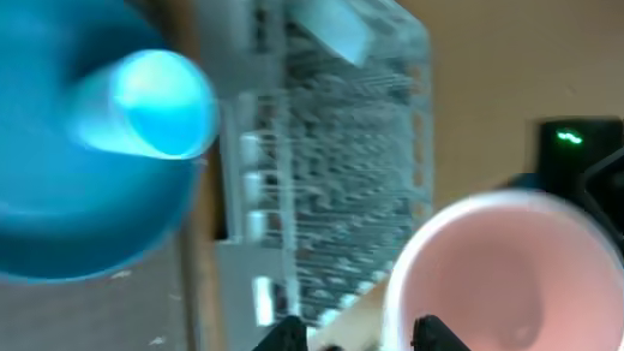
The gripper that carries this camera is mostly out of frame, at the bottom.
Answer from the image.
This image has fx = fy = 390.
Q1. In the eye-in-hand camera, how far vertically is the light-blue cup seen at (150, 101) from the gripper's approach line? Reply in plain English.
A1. About 1.0 centimetres up.

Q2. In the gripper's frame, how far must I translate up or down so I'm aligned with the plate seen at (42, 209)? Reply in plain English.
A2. Move 5.8 centimetres down.

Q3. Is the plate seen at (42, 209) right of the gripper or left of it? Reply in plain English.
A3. Looks like left.

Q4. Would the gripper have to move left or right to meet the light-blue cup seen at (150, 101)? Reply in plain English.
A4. Left, no doubt.

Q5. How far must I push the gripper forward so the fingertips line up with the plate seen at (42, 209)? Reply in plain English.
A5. 17.5 centimetres.

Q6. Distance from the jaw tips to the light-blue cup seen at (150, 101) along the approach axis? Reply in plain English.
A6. About 21.8 centimetres, forward only.

